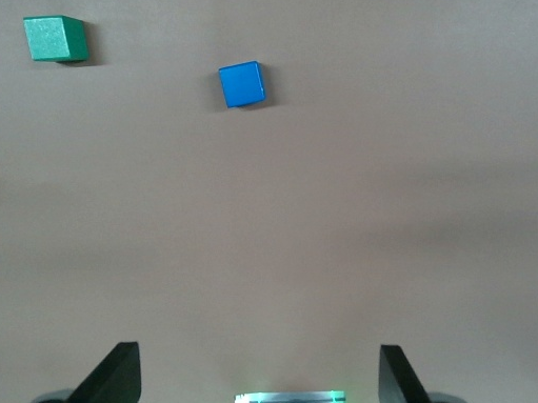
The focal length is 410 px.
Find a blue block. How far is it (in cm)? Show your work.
Pixel: (240, 79)
Opposite edges: (238, 65), (247, 105)
Apparent size = √((247 − 238)² + (105 − 65)²) = 41 px
Actual size ≈ 5.0 cm
Distance from the camera = focal length × actual size ÷ apparent size = 410 × 5.0 ÷ 41 = 50.0 cm
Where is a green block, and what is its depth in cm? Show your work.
Pixel: (55, 37)
Opposite edges: (54, 15), (56, 60)
Apparent size = √((56 − 54)² + (60 − 15)²) = 45 px
Actual size ≈ 5.2 cm
Distance from the camera = focal length × actual size ÷ apparent size = 410 × 5.2 ÷ 45 = 47.4 cm
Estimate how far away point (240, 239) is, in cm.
63.0
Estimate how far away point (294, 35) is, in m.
0.54
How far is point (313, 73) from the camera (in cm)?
55.7
